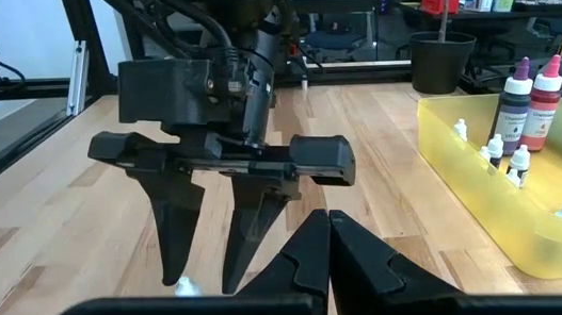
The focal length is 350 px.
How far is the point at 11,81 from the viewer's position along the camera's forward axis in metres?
0.803

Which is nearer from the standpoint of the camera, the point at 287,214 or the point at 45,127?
the point at 287,214

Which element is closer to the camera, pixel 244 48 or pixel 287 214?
pixel 244 48

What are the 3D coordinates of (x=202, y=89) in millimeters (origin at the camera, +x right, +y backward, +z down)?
(-40, -179, -34)

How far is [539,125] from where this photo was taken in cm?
41.9

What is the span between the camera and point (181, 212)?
0.243 meters

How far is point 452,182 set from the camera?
369 millimetres

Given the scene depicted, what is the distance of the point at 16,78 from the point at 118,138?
0.781 m

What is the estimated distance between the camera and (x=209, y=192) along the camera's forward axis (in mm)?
403

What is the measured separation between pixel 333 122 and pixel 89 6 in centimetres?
54.3

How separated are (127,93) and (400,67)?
27.59 inches

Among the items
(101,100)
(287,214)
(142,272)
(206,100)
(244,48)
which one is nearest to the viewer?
(206,100)

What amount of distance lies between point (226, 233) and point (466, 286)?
214 mm

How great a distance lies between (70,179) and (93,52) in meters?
0.390

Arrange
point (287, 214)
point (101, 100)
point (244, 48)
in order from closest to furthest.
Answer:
point (244, 48) < point (287, 214) < point (101, 100)

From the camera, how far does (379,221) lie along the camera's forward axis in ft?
1.106

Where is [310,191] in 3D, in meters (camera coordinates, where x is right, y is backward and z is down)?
(0.034, -0.391, 0.038)

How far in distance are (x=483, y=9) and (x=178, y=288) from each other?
266.4 centimetres

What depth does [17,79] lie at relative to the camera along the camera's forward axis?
81.4cm

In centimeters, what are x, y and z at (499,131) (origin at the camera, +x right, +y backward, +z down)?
(27.4, -41.8, -3.3)

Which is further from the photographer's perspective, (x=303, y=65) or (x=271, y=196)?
(x=303, y=65)

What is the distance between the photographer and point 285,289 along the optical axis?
5.8 cm

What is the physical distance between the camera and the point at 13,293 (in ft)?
0.931
